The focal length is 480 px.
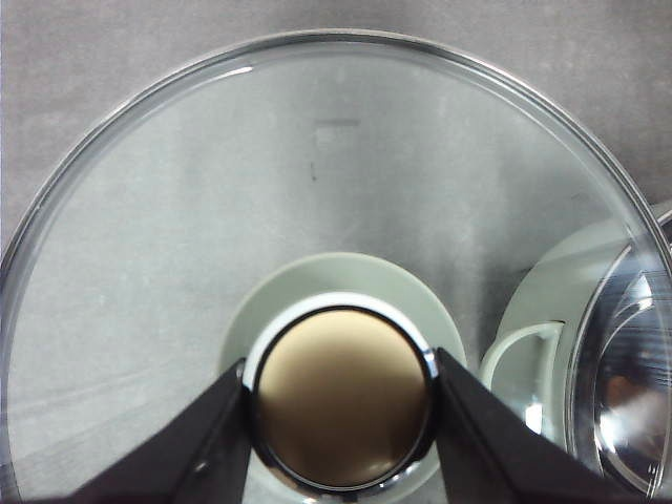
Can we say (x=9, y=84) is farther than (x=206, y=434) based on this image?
Yes

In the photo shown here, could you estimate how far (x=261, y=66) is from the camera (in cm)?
17.7

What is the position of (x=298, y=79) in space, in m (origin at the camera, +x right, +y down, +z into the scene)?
(-0.043, -0.144, 0.401)

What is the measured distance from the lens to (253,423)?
0.102 metres

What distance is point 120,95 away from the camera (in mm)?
402

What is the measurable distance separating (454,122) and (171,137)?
0.764 ft

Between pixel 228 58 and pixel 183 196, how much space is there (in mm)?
238

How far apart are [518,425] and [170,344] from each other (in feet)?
1.100

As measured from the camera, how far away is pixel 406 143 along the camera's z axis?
0.390m

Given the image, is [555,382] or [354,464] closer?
[354,464]

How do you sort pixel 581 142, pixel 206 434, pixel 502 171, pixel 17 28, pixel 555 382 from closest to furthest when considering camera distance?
1. pixel 206 434
2. pixel 581 142
3. pixel 555 382
4. pixel 502 171
5. pixel 17 28

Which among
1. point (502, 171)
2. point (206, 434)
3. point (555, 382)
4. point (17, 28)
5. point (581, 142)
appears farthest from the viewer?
point (17, 28)

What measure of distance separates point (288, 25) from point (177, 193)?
170 millimetres

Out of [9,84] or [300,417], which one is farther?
[9,84]

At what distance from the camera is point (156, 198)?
1.272 feet

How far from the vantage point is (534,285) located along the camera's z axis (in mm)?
329

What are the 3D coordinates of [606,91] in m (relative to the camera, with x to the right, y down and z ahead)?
(0.208, -0.130, 0.389)

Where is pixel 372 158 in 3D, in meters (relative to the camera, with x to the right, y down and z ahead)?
(0.019, -0.076, 0.389)

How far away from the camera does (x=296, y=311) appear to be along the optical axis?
10.4cm

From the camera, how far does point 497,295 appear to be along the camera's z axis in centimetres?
36.9

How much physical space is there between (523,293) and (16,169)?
0.413 metres

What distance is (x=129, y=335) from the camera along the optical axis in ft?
1.222

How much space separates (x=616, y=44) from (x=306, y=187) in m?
0.282
